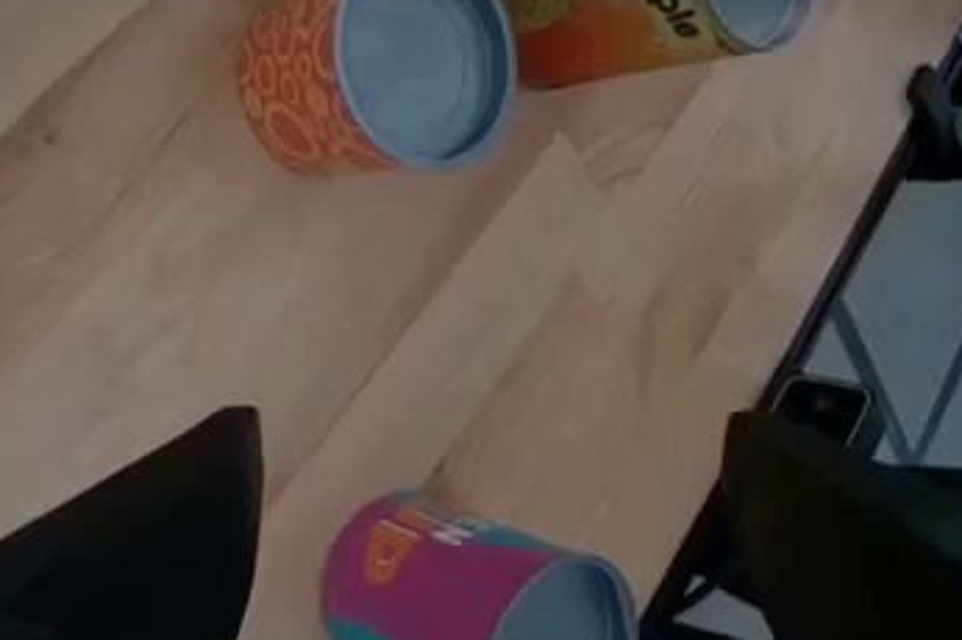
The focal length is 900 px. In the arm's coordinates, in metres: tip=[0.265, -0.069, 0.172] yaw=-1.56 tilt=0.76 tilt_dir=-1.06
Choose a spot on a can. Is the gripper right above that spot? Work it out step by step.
Can: at (482, 613)
Spot straight below the gripper: (45, 363)
Error right in the picture: about 0.095 m
Error up in the picture: about -0.072 m
Picture right, in the arm's axes = (cos(yaw), sin(yaw)) = (cos(-1.56), sin(-1.56)) = (0.011, -1.000)
Picture up, in the arm's axes = (-sin(yaw), cos(yaw)) = (1.000, 0.011)
Move = error right * picture right + error up * picture up = 0.095 * (0.011, -1.000) + (-0.072) * (1.000, 0.011) = (-0.071, -0.096) m
Target = tip + move = (0.265, -0.069) + (-0.071, -0.096) = (0.194, -0.165) m
Length of the move = sqrt((-0.071)^2 + (-0.096)^2) = 0.119 m
Lined up (within 0.02 m)? 0.119 >= 0.02, so no
